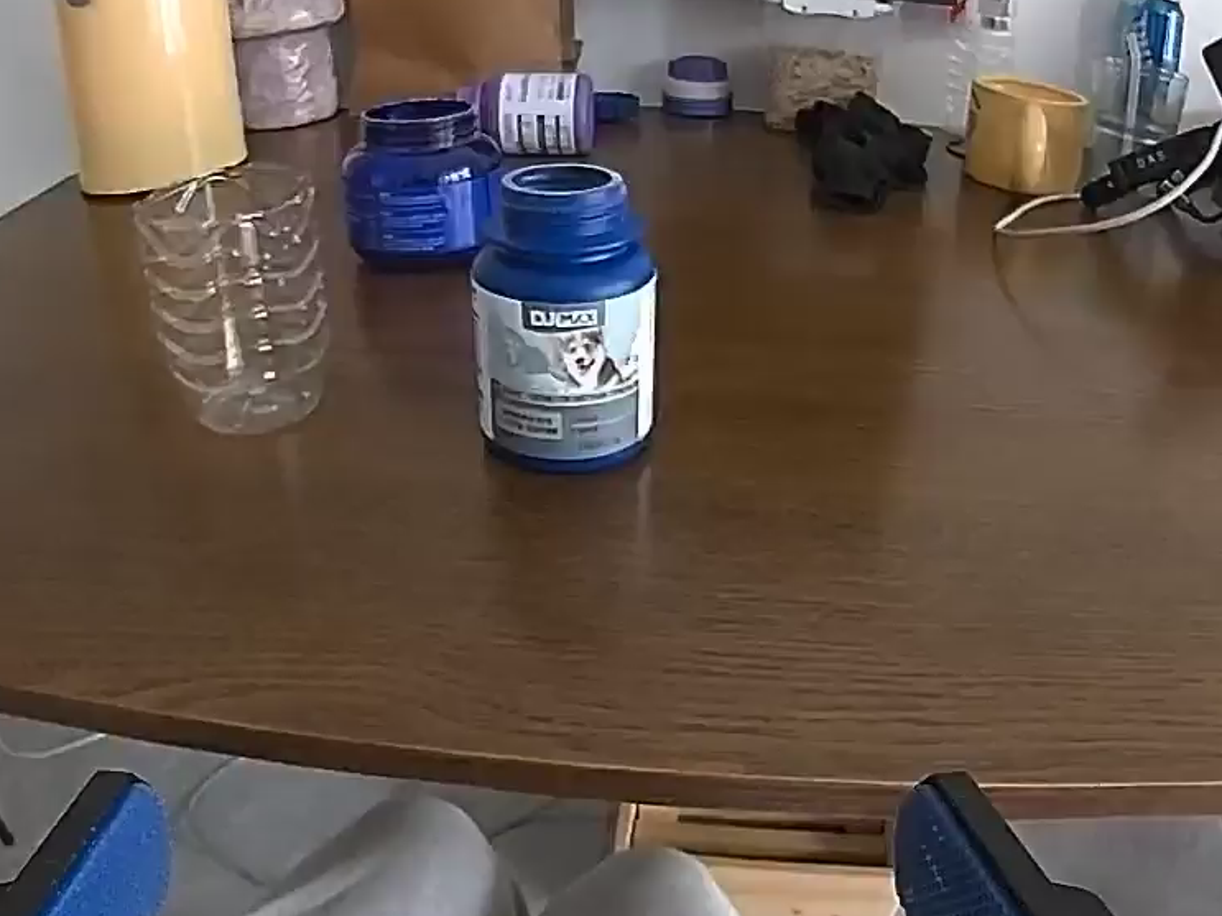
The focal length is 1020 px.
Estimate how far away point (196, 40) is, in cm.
67.4
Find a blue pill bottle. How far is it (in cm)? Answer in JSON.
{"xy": [566, 272], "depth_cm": 31.9}
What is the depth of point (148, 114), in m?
0.676
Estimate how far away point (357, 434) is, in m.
0.387
